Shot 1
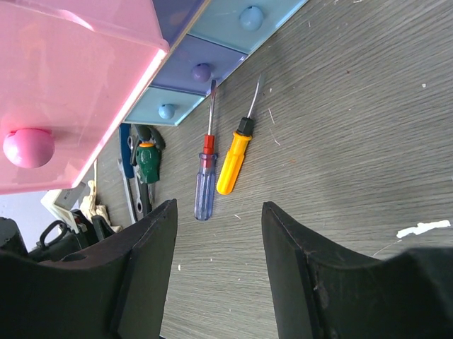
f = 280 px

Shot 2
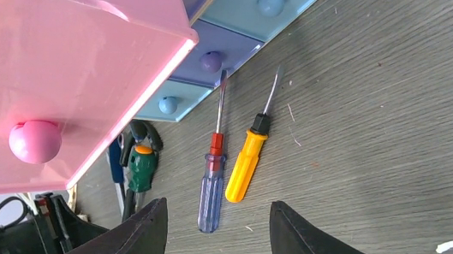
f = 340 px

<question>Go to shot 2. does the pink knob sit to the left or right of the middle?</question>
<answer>Left</answer>
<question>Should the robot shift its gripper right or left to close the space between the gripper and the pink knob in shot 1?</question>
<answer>Left</answer>
